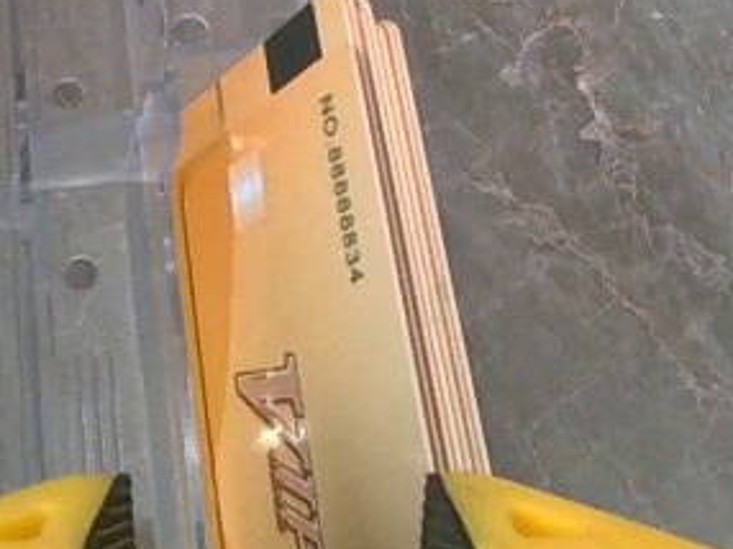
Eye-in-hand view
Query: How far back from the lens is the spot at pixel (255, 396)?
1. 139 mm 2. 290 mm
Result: 1.
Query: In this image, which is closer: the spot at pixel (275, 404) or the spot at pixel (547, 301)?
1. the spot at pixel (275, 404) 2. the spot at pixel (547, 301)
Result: 1.
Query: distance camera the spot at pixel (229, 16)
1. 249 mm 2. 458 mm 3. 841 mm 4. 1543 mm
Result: 1.
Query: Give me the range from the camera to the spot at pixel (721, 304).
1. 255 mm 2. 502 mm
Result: 1.
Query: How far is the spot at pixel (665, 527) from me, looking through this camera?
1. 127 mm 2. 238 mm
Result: 2.
